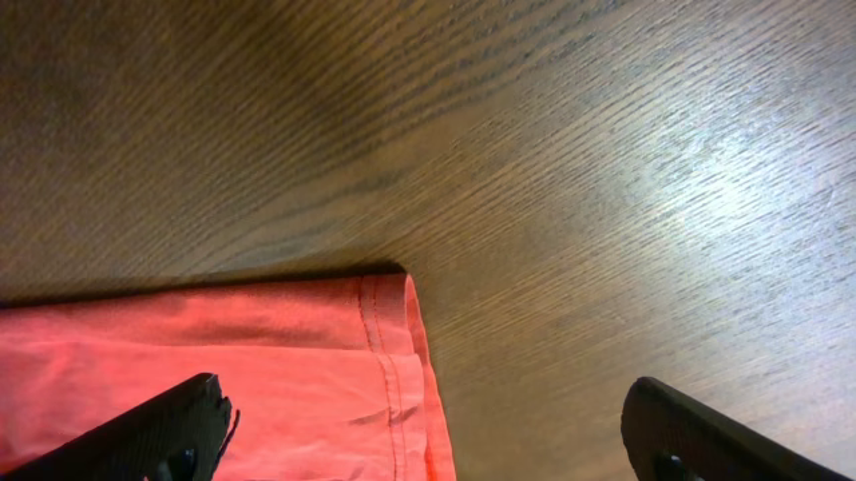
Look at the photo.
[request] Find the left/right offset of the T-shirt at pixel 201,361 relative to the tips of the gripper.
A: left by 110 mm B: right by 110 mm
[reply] A
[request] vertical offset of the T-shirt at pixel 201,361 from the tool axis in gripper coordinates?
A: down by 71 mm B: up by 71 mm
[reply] A
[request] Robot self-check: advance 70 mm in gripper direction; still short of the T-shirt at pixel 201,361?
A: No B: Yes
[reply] B
